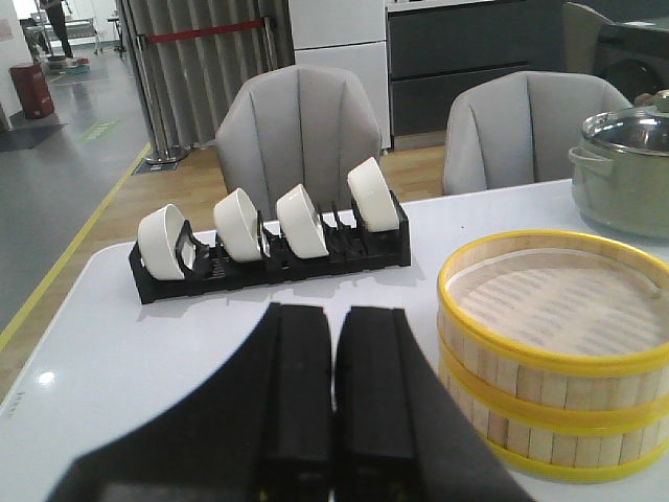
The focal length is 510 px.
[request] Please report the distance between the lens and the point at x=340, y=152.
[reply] About 157.5cm.
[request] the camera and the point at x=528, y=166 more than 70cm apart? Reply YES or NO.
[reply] YES
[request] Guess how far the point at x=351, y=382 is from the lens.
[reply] Looks like 8.8cm.
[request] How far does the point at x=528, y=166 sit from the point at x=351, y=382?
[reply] roughly 118.4cm
